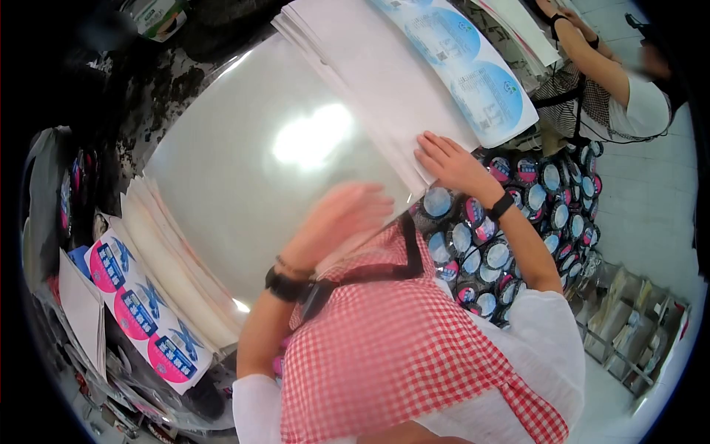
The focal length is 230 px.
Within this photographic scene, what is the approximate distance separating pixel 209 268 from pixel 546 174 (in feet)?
5.069

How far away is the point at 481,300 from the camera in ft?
4.206

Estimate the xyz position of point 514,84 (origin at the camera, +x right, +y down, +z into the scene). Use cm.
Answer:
(29.7, -28.2, 31.9)

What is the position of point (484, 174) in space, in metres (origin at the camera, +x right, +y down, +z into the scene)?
(0.209, -0.089, 0.357)

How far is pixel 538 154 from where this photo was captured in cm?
101.3

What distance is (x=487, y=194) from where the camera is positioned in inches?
14.01

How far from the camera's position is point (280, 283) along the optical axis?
28.9 cm

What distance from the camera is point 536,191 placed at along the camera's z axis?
1.030m

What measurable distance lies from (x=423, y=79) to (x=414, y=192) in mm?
231

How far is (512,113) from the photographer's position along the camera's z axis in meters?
0.342

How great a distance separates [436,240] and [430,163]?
730 mm

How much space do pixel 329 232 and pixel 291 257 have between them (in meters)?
0.061

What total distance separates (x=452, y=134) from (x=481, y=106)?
8.9cm

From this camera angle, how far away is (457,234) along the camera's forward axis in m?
1.078

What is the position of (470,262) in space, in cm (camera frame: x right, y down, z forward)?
(58.8, 20.6, 116.9)

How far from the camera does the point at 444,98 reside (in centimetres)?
39.0

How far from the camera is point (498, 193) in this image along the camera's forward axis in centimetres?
35.0
